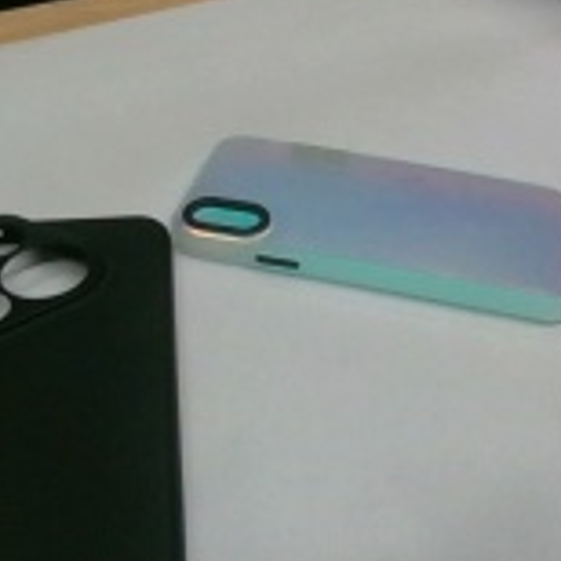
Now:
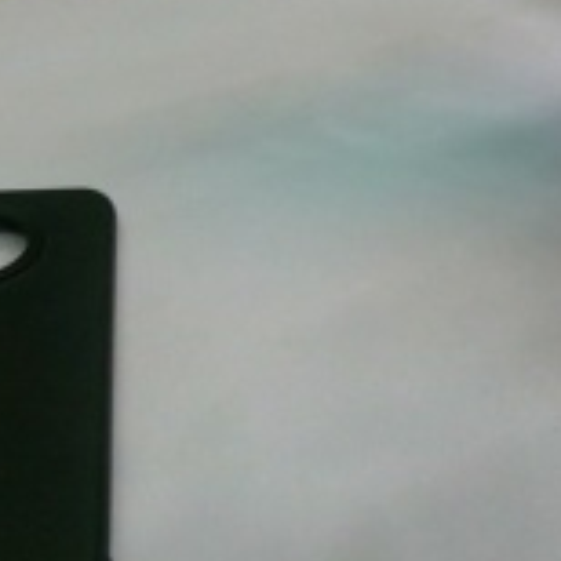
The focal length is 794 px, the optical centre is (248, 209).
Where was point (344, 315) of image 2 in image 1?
[397, 333]
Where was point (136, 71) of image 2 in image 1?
[180, 106]
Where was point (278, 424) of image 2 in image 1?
[340, 437]
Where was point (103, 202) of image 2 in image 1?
[159, 229]
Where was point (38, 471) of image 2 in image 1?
[112, 482]
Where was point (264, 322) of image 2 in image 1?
[319, 341]
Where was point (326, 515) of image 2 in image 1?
[392, 524]
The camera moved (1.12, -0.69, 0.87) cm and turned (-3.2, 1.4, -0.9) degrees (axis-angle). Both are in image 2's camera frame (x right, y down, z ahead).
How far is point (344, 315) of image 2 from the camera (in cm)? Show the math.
In image 1: (397, 333)
Lens distortion: small
Without the rotation = (397, 333) rotated by (3.2, -1.4, 0.9) degrees = (374, 290)
Shift in x = 374 - 344 = 30 px
Pixels from centre = 374 - 248 = 126 px
Depth = (focal length * move right - pixels from centre * move ahead) / shift = (794 * 1.12 - 126 * 0.87) / 30 = (889.28 - 109.62) / 30 = 779.66 / 30 = 26.0 cm
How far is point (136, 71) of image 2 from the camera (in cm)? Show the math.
In image 1: (180, 106)
Lens distortion: small
Without the rotation = (180, 106) rotated by (3.2, -1.4, 0.9) degrees = (162, 59)
Shift in x = 162 - 136 = 26 px
Pixels from centre = 162 - 248 = -86 px
Depth = (focal length * move right - pixels from centre * move ahead) / shift = (794 * 1.12 - (-86) * 0.87) / 26 = (889.28 - (-74.82)) / 26 = 964.1 / 26 = 37.1 cm
